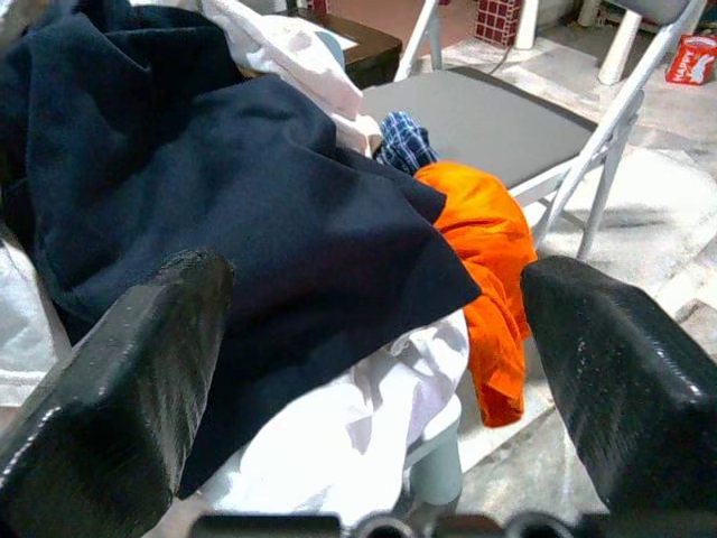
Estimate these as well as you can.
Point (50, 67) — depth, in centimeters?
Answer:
19.7
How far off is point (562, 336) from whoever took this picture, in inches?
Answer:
3.3
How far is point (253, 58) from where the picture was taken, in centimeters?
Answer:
25.5
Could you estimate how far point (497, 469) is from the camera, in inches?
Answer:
30.8
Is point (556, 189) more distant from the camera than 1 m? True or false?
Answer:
false
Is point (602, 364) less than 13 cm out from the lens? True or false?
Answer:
true
